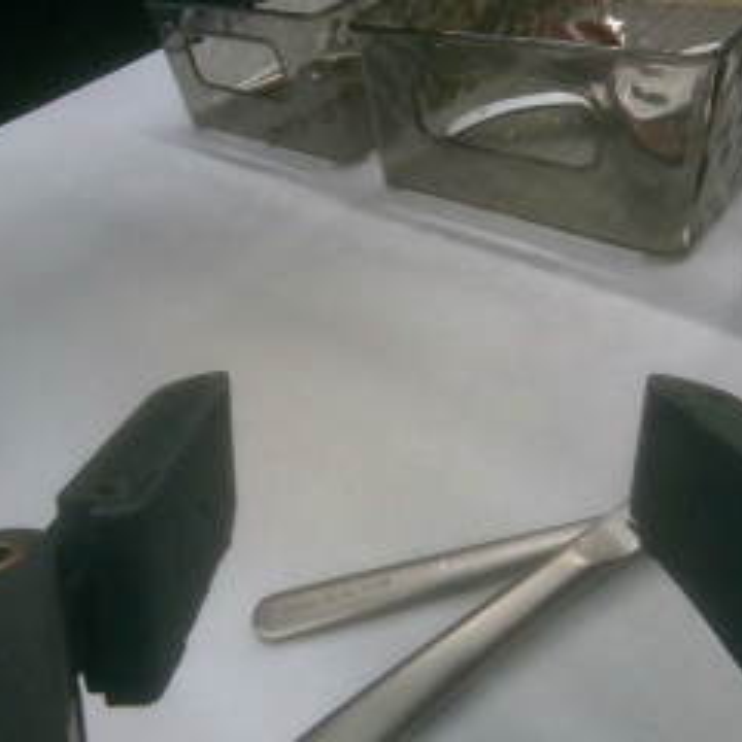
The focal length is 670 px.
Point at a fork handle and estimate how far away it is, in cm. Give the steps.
Position in the image: (307, 610)
Edge pixels: (253, 624), (578, 534)
Size in pixels = sqrt((578 - 253)^2 + (624 - 534)^2) = 337 px
True size: about 8.9 cm
Distance from the camera = focal length * true size / size in pixels = 670 * 8.9 / 337 = 17.7 cm
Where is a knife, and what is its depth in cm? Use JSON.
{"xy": [384, 712], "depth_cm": 15.2}
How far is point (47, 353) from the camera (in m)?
0.286
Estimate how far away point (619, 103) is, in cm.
22.3
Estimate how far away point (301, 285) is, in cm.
28.7
